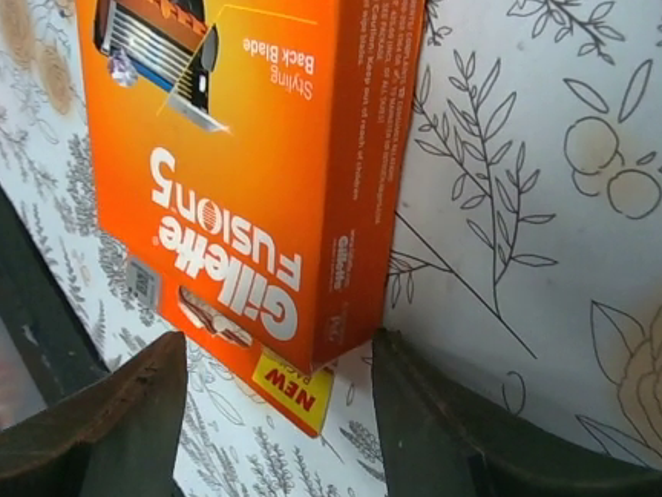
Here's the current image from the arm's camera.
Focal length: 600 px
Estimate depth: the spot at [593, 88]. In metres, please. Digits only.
0.102

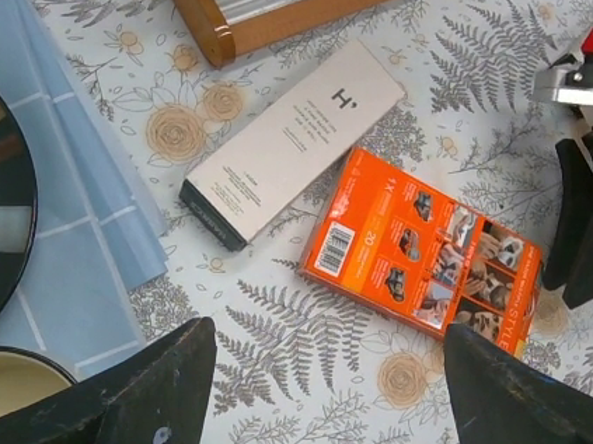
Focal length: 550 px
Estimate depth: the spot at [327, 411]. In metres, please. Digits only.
0.373

